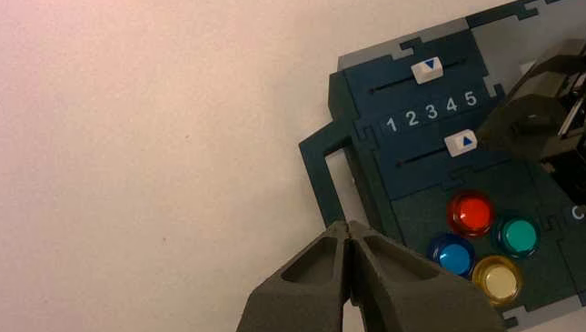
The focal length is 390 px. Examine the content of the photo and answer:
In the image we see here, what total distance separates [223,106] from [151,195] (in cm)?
10.2

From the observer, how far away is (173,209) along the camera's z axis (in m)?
0.36

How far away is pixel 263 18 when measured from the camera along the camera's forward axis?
37.6 cm

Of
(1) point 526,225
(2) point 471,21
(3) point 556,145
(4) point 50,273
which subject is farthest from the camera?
(4) point 50,273

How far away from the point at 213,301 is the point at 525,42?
1.058 feet

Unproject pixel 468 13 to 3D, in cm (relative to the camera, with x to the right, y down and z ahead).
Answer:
(16.8, -14.6, 36.3)

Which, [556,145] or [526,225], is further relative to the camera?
[526,225]

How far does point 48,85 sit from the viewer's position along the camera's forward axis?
1.247 ft

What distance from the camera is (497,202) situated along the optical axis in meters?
0.26

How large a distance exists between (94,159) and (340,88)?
0.24 m

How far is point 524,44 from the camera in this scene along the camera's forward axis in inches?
10.66

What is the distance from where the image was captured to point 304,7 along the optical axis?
37.4 centimetres

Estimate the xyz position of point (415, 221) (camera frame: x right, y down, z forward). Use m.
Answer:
(0.083, 0.037, 0.259)

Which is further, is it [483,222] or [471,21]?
[471,21]

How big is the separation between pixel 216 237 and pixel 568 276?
0.889ft

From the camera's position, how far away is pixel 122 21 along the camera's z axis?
1.260 feet

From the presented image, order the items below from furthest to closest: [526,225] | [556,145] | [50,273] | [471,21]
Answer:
[50,273], [471,21], [526,225], [556,145]

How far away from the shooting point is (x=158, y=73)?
375mm

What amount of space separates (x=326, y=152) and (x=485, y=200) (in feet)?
0.36

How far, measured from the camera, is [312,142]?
270mm

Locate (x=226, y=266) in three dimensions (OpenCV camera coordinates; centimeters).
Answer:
(-5.7, 8.8, 34.7)

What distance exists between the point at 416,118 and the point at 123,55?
0.28m

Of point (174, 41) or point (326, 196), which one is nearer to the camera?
point (326, 196)
